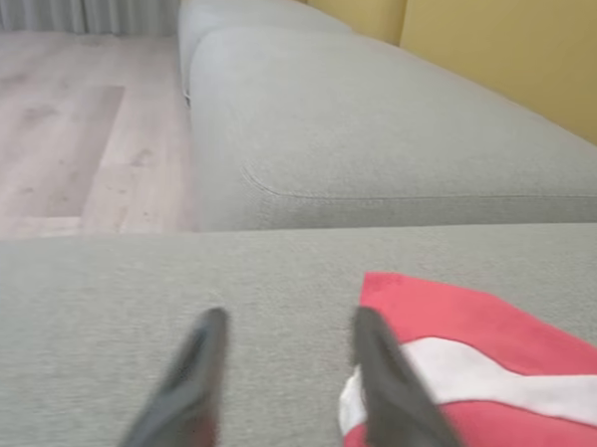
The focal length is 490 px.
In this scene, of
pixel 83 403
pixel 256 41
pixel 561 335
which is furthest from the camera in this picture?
pixel 256 41

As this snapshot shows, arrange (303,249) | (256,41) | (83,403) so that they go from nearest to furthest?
1. (83,403)
2. (303,249)
3. (256,41)

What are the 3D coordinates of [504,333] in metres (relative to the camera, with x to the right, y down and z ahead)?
(0.088, 0.047, 0.204)

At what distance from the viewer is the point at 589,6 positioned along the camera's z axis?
0.821 meters

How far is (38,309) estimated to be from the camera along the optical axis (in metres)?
0.241

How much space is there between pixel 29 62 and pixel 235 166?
2.305 m

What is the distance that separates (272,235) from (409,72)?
71.5 cm

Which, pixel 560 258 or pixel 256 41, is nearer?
pixel 560 258

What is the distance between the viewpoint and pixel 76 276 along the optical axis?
0.273 metres

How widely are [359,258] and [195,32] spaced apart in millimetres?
1505

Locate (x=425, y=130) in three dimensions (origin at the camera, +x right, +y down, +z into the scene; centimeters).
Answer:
(16.0, -11.6, 63.9)

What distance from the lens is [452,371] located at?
0.175m

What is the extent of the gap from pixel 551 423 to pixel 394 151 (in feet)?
1.497

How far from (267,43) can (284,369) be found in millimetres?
1004

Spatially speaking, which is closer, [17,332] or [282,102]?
[17,332]

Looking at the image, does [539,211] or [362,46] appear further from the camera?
[362,46]

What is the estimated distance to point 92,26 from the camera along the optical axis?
10.818 feet

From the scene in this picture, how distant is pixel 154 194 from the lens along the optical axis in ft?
4.063

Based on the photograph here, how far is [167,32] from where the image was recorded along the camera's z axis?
3379 millimetres

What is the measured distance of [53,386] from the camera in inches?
7.59

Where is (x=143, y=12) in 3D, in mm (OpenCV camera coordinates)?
(-1016, -1374, 3328)

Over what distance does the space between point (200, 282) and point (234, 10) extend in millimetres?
1648

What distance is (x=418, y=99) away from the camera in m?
0.770
